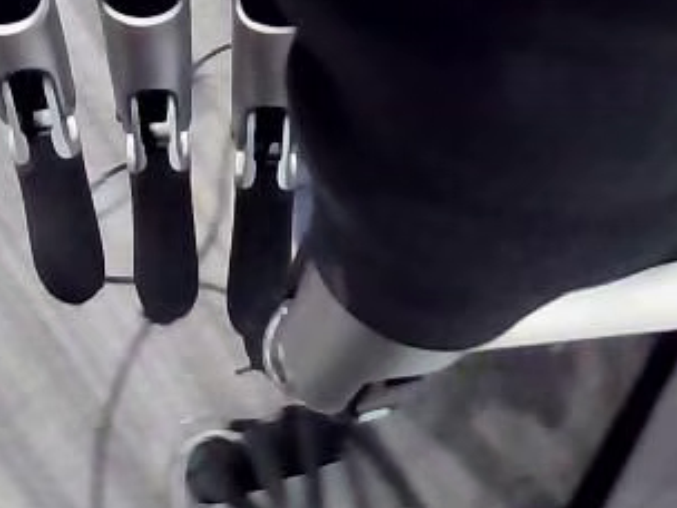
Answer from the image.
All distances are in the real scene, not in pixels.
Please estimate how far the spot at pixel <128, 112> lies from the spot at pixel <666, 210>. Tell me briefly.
approx 3.9 inches
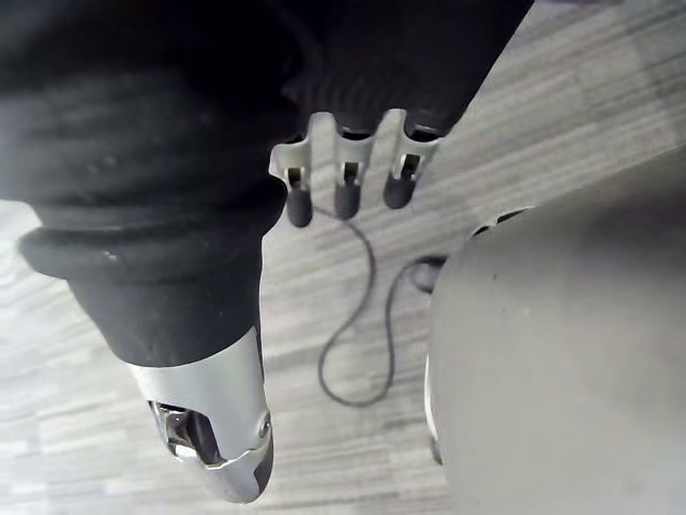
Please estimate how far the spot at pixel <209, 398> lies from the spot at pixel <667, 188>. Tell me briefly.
approx 6.8 inches
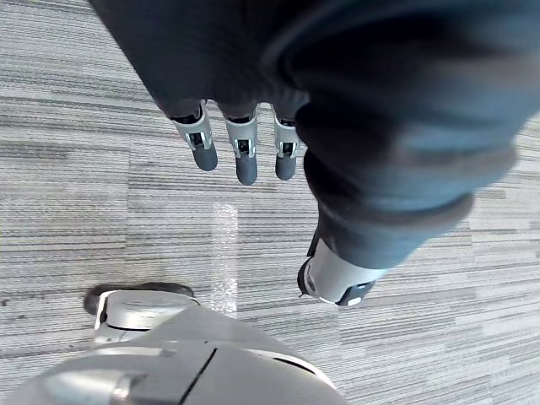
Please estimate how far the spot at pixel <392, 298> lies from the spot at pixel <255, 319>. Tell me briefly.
approx 15.2 inches
